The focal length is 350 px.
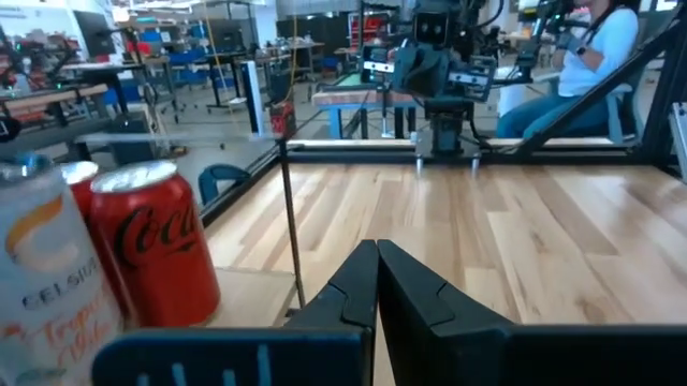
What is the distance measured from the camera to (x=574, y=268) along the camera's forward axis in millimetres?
378

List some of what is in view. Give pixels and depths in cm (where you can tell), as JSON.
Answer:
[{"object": "red can", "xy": [150, 241], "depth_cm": 22.8}, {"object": "seated person", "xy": [601, 54]}]

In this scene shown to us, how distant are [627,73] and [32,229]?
776 mm

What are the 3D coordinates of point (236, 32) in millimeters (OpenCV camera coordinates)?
(-1381, -2074, 4380)

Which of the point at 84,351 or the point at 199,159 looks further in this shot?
the point at 199,159

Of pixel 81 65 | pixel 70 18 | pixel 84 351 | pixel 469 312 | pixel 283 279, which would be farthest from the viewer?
pixel 70 18

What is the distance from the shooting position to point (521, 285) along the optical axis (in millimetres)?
359

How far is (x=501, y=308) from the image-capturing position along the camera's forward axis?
13.10 inches

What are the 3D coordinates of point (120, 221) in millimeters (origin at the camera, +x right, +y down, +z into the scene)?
(-143, 16, 219)

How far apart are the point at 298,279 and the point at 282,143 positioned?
0.424ft

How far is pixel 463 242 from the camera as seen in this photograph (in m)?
0.441

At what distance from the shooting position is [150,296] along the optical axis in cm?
24.3

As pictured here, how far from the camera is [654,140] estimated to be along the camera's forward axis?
0.606 metres

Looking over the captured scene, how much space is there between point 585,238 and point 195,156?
13.022ft

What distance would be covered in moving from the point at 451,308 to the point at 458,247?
1.287 ft

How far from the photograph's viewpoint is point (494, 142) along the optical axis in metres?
0.758

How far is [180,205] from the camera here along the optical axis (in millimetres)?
239

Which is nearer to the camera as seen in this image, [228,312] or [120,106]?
[228,312]
